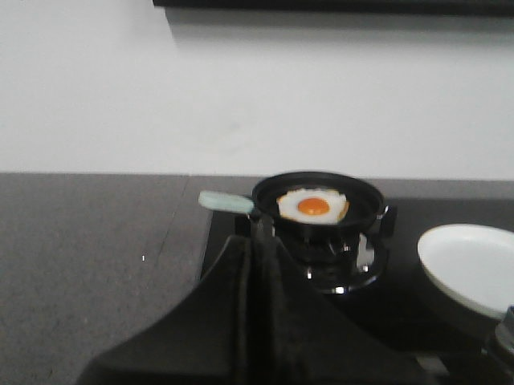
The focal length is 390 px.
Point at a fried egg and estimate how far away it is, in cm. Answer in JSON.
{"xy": [316, 206], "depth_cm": 48.9}
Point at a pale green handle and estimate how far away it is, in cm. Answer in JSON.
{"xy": [217, 200], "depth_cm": 42.5}
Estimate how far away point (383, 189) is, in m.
0.736
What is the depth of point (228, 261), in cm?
10.4
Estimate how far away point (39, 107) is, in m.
0.728
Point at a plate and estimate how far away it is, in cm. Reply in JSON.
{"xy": [467, 258], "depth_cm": 51.7}
